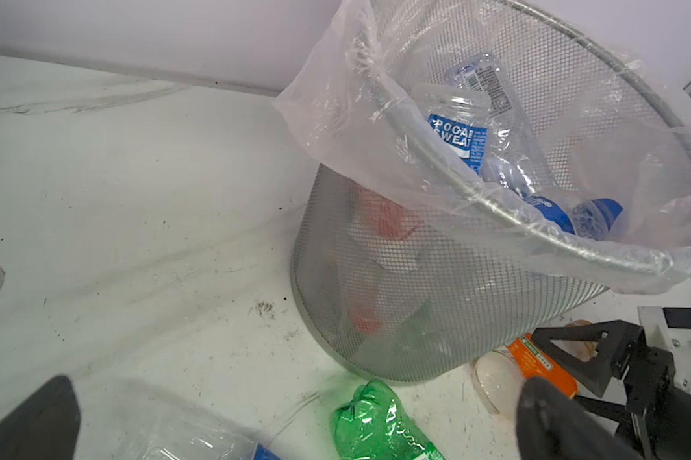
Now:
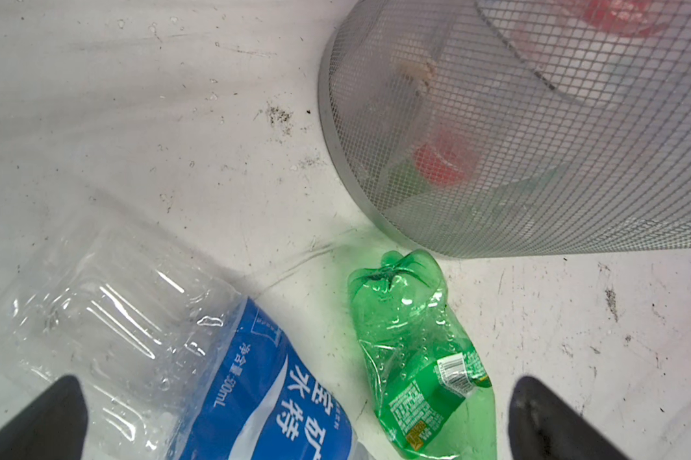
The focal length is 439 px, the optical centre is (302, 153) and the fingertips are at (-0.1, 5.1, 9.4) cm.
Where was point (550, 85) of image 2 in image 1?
[381, 266]
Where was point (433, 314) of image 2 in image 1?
[393, 426]
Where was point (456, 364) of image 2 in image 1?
out of view
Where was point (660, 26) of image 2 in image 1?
[405, 235]
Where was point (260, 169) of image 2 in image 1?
[257, 349]
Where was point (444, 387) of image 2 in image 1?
out of view
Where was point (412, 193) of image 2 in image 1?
[359, 342]
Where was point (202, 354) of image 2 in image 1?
out of view
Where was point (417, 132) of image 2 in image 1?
[343, 303]
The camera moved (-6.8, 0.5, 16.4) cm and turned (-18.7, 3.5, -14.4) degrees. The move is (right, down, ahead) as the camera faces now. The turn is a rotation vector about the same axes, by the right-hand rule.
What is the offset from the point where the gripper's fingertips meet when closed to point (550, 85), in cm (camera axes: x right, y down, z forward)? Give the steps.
In image 1: (381, 266)
Lens distortion: small
With the camera's turn undone = (381, 266) rotated by (18.7, -3.5, 14.4) degrees = (340, 133)
Shift in x = 340 − 550 = -210 px
Pixels from centre = 340 − 302 = 38 px
Depth = (focal length × move right − pixels from centre × move ahead) / shift = (439 × (-6.8) − 38 × 16.4) / (-210) = (-2985.2 − 623.2) / (-210) = -3608.4 / (-210) = 17.2 cm
Right of the camera ≈ 9.7 cm
Down from the camera ≈ -2.5 cm
From the fingertips = (right, down, depth) − fingertips = (9.7, -2.5, 17.2) − (-0.1, 5.1, 9.4) = (9.8, -7.6, 7.8) cm
Between the fingers? no
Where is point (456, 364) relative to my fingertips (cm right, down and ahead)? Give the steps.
In image 1: out of view, so can't triangulate
Depth by eye ≈ 27.8 cm
Right of the camera ≈ 9.8 cm
Down from the camera ≈ 12.5 cm
From the fingertips = (right, down, depth) − fingertips = (9.8, 12.5, 27.8) − (-0.1, 5.1, 9.4) = (9.9, 7.4, 18.4) cm
Between the fingers? no
